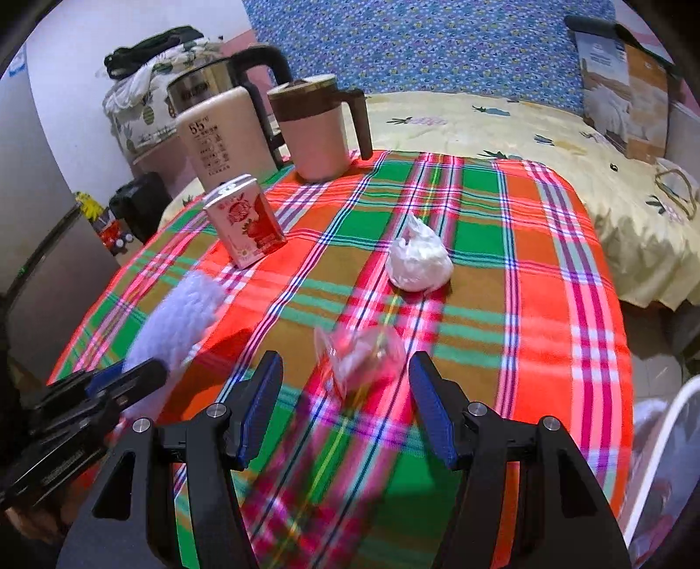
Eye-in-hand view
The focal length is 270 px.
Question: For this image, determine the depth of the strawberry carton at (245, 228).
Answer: approx. 8.7 in

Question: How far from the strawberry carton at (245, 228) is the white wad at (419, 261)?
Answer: approx. 5.9 in

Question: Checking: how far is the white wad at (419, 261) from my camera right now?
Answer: approx. 6.2 in

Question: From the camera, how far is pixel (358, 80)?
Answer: approx. 41.0 in

